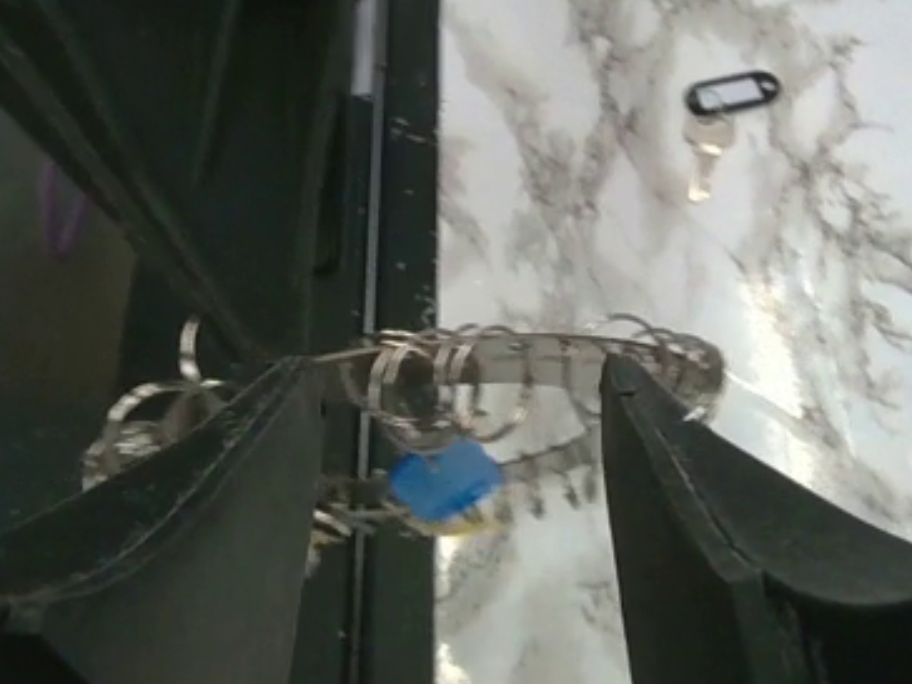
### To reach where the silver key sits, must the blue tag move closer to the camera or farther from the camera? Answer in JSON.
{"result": "farther"}

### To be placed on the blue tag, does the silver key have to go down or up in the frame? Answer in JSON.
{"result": "down"}

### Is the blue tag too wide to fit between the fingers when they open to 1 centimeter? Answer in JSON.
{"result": true}

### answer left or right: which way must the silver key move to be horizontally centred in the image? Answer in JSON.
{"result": "left"}

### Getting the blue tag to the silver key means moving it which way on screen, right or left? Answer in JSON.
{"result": "right"}

